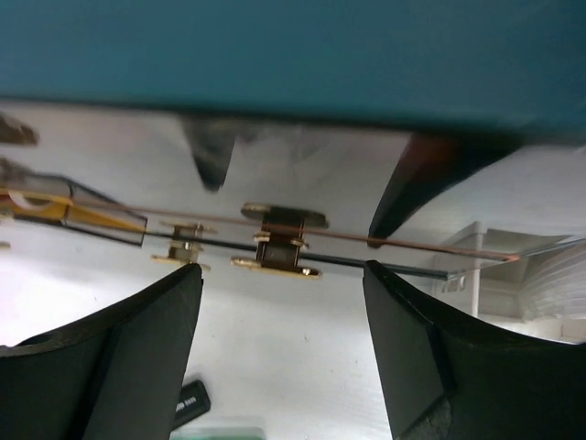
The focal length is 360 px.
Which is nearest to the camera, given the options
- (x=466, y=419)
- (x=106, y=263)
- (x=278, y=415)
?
(x=466, y=419)

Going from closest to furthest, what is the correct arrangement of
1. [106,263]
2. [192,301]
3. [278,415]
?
[192,301] < [278,415] < [106,263]

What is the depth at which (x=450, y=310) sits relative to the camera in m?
0.092

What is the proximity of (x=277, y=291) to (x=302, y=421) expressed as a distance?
9.0cm

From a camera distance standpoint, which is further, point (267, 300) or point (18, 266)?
point (18, 266)

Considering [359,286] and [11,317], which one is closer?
[359,286]

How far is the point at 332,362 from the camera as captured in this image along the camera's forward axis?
253 millimetres

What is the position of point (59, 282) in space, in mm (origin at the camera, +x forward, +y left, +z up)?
(300, 197, -50)

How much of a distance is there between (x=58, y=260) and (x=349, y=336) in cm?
24.9

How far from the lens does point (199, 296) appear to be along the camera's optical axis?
14.3 centimetres

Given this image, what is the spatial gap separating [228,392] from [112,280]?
0.130 meters

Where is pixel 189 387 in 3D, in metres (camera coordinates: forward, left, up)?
(0.256, 0.075, -0.117)

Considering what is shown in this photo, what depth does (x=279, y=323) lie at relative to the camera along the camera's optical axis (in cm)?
26.4

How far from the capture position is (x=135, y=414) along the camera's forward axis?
8.7 cm

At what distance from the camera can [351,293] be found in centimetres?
26.1

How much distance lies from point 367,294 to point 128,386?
0.291 ft

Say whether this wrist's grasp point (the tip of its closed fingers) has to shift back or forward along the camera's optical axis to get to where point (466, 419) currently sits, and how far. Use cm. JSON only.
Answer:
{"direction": "back", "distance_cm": 8.5}

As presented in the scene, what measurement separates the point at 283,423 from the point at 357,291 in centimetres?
10.5

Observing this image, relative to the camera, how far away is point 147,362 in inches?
3.70

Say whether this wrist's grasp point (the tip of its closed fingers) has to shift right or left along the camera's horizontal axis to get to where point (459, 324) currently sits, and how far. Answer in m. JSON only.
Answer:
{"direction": "right", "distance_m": 0.042}

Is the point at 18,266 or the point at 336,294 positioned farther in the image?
the point at 18,266

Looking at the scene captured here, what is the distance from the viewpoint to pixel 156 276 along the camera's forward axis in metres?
0.287

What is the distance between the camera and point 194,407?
25.0cm

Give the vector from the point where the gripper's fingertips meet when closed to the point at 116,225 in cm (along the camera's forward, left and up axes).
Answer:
(3.0, 8.3, 1.8)

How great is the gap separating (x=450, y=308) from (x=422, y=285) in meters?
0.164

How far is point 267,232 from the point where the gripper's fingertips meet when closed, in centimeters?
2.1

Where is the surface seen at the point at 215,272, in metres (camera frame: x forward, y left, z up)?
(0.280, 0.061, -0.039)
